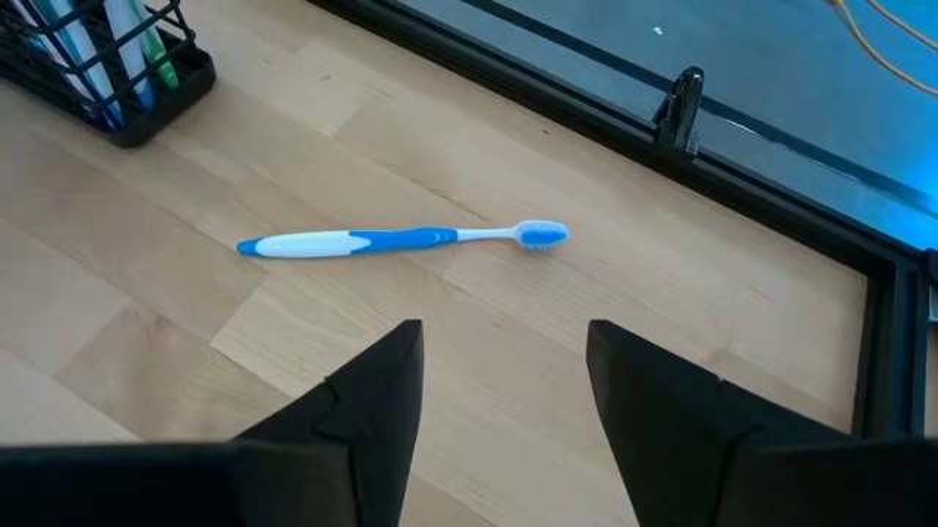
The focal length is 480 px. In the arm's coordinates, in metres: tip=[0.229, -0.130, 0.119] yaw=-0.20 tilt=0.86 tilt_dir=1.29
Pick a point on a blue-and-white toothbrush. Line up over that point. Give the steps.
Blue-and-white toothbrush: pixel (397, 242)
Going straight down, the gripper lands at: (461, 431)
Error right in the picture ≈ -0.036 m
Error up in the picture ≈ 0.098 m
Picture right, in the arm's axes = (cos(yaw), sin(yaw)) = (cos(-0.20), sin(-0.20)) = (0.980, -0.199)
Picture up, in the arm's axes = (-sin(yaw), cos(yaw)) = (0.199, 0.980)
Move = error right × picture right + error up × picture up = -0.036 × (0.980, -0.199) + 0.098 × (0.199, 0.980) = (-0.016, 0.103) m
Goal = tip + move = (0.229, -0.130) + (-0.016, 0.103) = (0.213, -0.027) m
Length of the move = √((-0.016)² + 0.103²) = 0.104 m
Already lined up (within 0.02 m)? 0.104 ≥ 0.02, so no
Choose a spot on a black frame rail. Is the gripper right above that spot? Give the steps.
Black frame rail: pixel (584, 110)
Going straight down, the gripper lands at: (461, 431)
Error right in the picture ≈ 0.079 m
Error up in the picture ≈ 0.203 m
Picture right, in the arm's axes = (cos(yaw), sin(yaw)) = (cos(-0.20), sin(-0.20)) = (0.980, -0.199)
Picture up, in the arm's axes = (-sin(yaw), cos(yaw)) = (0.199, 0.980)
Move = error right × picture right + error up × picture up = 0.079 × (0.980, -0.199) + 0.203 × (0.199, 0.980) = (0.118, 0.183) m
Goal = tip + move = (0.229, -0.130) + (0.118, 0.183) = (0.347, 0.053) m
Length of the move = √(0.118² + 0.183²) = 0.218 m
Lined up (within 0.02 m)? 0.218 ≥ 0.02, so no
